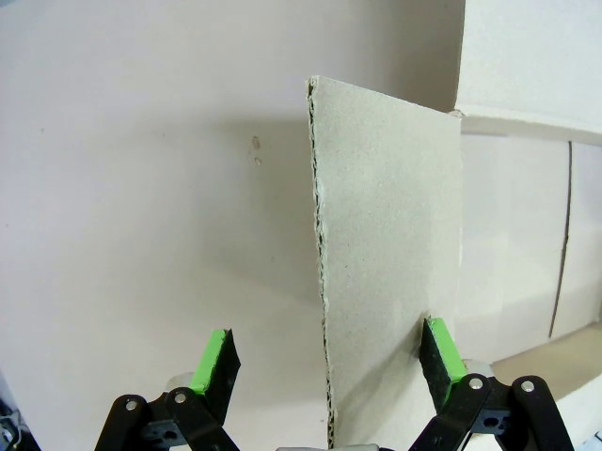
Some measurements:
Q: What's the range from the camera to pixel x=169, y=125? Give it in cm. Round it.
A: ~24 centimeters
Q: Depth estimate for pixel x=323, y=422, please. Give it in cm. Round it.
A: ~31 centimeters
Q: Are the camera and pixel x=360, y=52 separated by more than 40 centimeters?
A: no
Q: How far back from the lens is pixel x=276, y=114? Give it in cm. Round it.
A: ~25 centimeters
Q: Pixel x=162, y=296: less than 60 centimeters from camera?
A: yes
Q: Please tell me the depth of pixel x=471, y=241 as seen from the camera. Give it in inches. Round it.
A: ~11 inches
